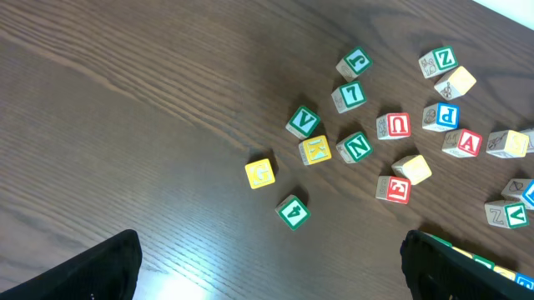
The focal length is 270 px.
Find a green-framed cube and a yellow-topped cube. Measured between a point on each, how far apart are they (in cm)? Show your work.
Green-framed cube: pixel (303, 123), depth ≈ 33.6 cm
Yellow-topped cube: pixel (260, 174), depth ≈ 32.7 cm
Offset across the image ≈ 8.1 cm
Depth offset = 33.6 - 32.7 = 0.9 cm
Total distance = √(offset across the image² + depth offset²) = √(8.1² + 0.9²) = 8.1 cm
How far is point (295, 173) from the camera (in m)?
0.36
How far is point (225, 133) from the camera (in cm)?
35.8
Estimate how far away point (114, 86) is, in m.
0.35
